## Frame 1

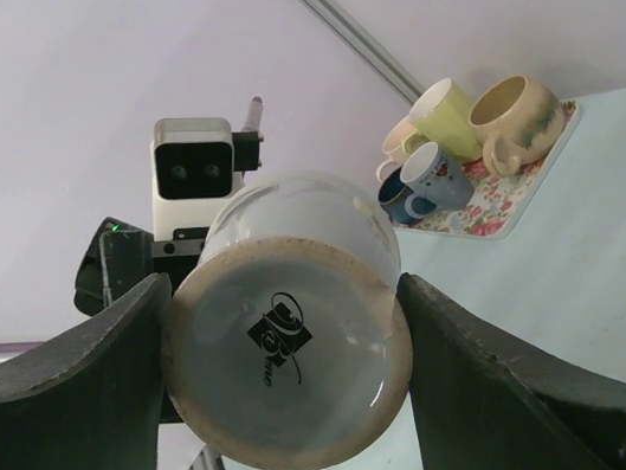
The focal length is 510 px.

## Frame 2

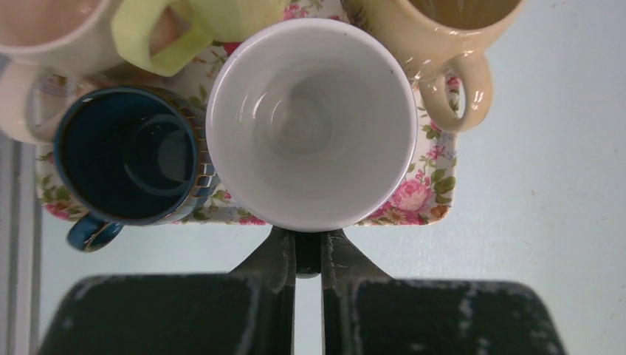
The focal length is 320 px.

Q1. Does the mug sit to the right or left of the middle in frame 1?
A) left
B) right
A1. B

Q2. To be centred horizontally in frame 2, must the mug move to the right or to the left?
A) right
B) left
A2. A

